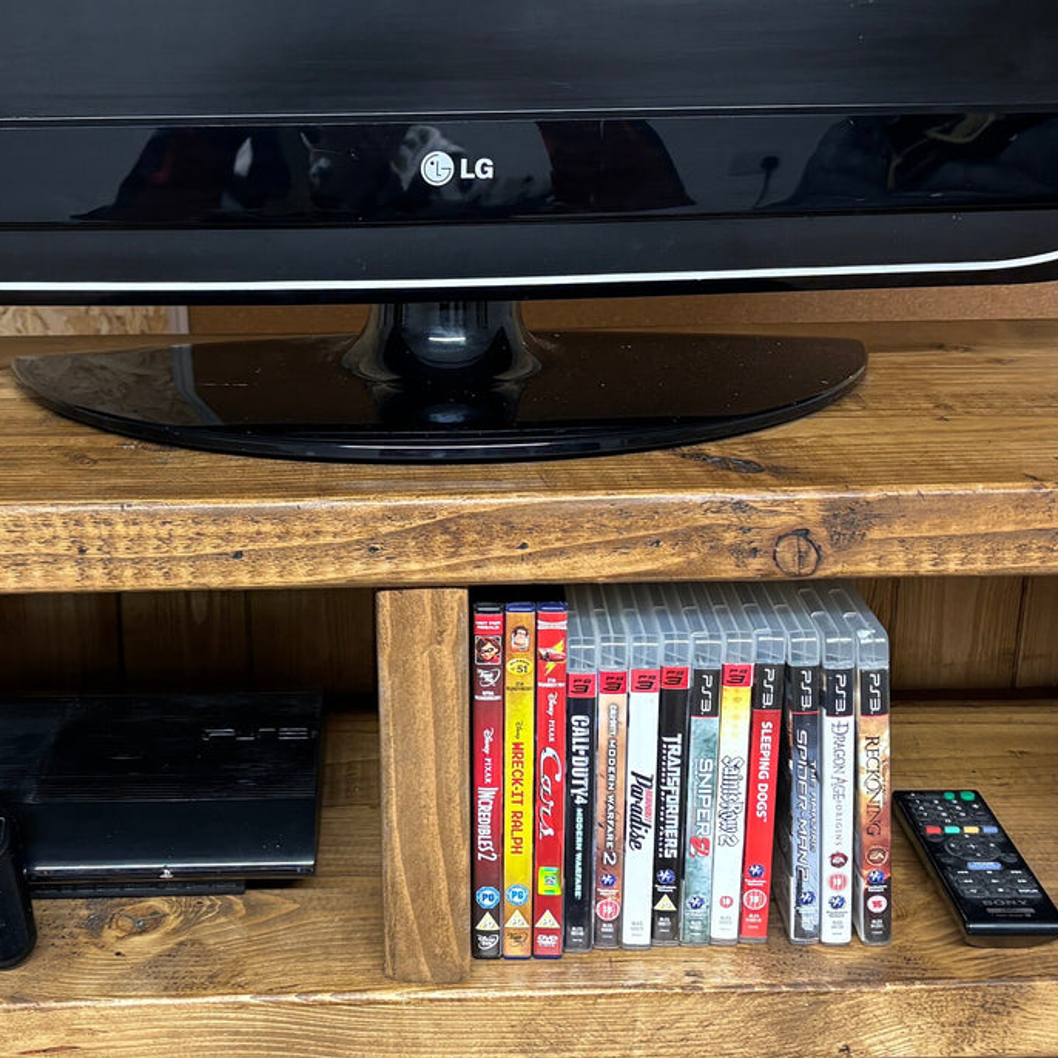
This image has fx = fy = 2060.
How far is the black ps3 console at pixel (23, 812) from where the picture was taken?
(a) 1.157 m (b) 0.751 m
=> a
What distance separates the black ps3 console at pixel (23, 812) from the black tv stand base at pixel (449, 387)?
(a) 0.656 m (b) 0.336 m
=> b
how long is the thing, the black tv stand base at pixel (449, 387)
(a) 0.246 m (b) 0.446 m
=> b
